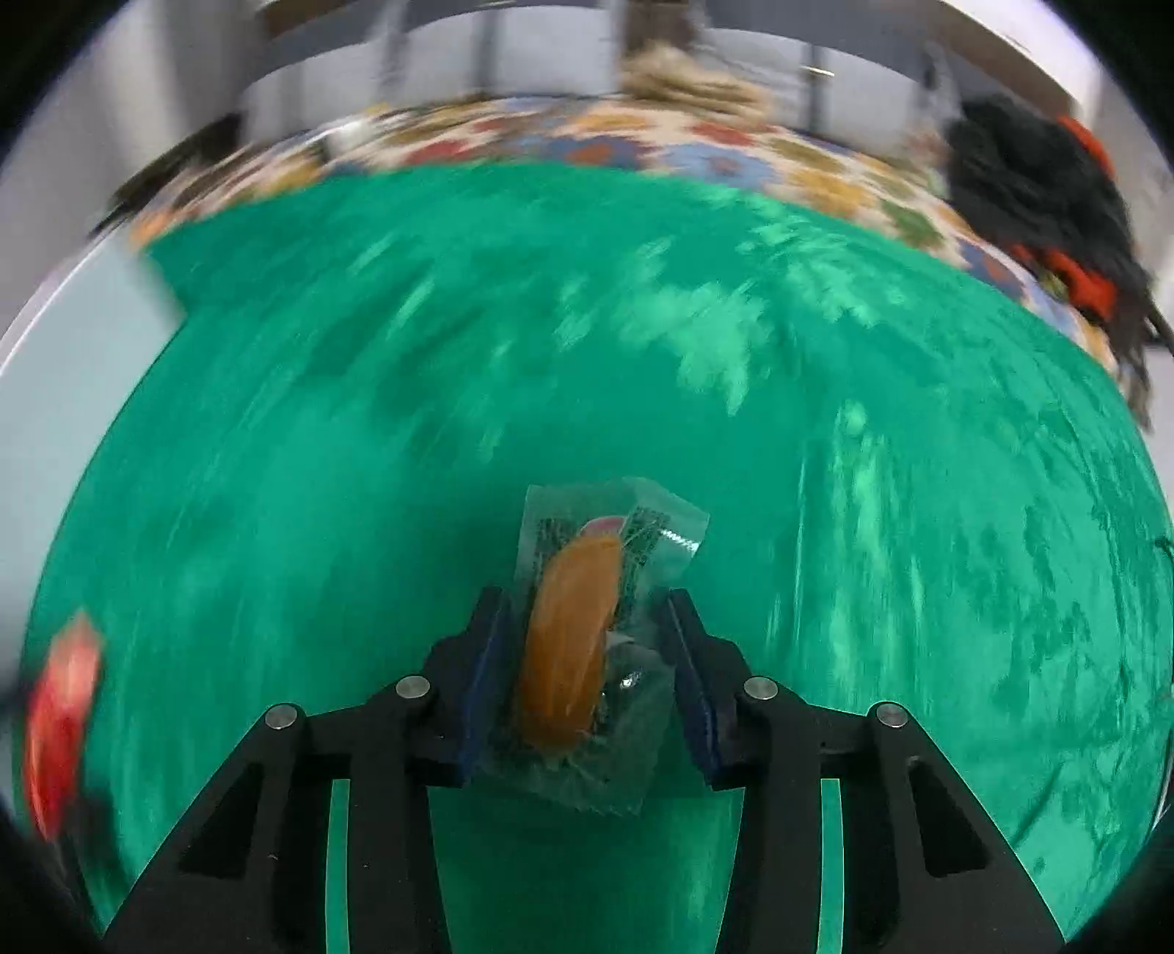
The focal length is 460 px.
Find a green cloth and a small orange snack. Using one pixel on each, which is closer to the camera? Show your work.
Green cloth: pixel (931, 494), depth ≈ 14.2 cm
Small orange snack: pixel (560, 680), depth ≈ 9.0 cm
Compare the depths: 9.0 < 14.2
Closer: small orange snack
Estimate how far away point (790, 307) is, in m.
0.196
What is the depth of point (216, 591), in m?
0.124
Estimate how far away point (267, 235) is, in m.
0.268
